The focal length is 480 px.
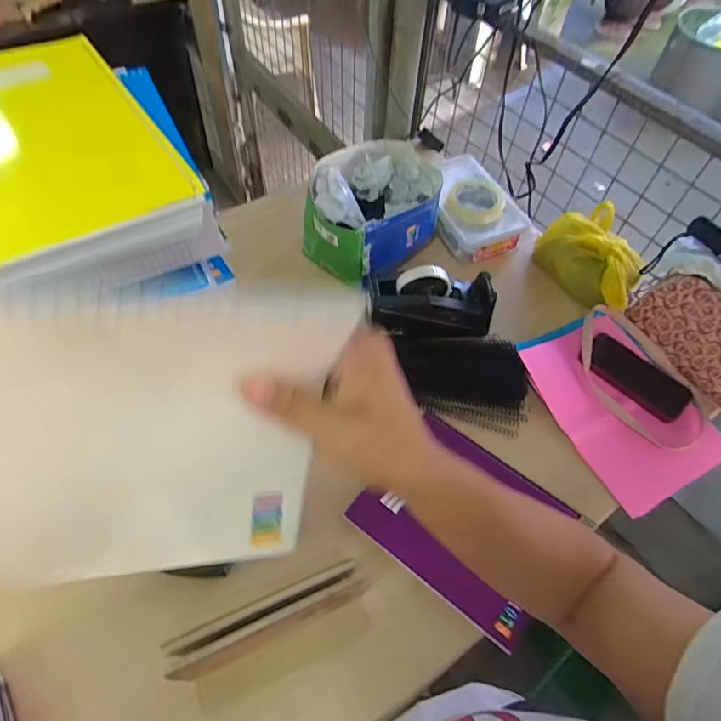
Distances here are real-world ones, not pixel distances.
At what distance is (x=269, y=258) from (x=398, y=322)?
308mm

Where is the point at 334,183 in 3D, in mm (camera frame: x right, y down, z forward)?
(-46, -312, 836)

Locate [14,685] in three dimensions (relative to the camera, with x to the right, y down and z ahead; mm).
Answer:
(-384, 361, 529)

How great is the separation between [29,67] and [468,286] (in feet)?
2.066

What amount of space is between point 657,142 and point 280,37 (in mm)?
1279

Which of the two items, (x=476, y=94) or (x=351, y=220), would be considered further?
(x=476, y=94)

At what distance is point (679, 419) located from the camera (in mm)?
737

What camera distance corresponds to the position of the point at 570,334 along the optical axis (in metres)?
0.790

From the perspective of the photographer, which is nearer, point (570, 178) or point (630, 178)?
point (630, 178)

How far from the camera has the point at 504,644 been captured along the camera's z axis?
22.16 inches

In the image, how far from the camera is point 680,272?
74.3 cm

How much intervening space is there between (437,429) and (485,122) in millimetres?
698

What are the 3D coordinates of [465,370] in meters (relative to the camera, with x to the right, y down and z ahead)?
(0.169, 0.016, 0.767)

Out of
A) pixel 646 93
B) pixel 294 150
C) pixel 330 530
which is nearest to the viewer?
pixel 330 530

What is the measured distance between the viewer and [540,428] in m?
0.742

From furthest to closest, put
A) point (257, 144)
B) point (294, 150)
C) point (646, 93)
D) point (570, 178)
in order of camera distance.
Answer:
point (257, 144), point (294, 150), point (570, 178), point (646, 93)

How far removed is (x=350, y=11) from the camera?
1.079m

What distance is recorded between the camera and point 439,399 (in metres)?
0.776

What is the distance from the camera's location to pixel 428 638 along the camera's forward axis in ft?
1.927

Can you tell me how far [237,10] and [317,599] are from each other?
205.3cm

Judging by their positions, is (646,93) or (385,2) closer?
(646,93)

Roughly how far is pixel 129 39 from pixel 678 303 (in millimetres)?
2348

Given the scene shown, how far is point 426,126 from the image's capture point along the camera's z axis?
3.817ft
